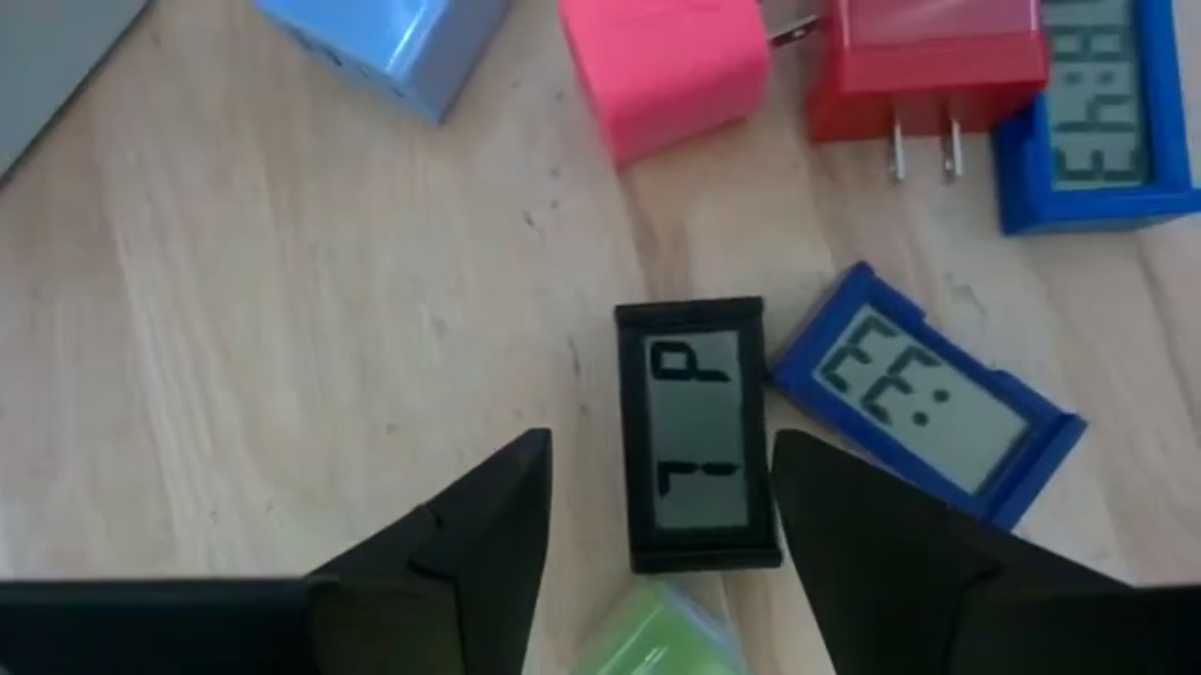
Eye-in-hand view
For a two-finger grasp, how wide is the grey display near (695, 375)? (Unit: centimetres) 2.1 centimetres.
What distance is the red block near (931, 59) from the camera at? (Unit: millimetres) 124 millimetres.
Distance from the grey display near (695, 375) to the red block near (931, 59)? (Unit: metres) 0.082 metres.
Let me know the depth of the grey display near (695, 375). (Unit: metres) 0.139 metres.
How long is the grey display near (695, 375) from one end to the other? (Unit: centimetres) 4.3 centimetres.
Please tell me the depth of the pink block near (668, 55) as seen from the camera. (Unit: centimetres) 12.4 centimetres.
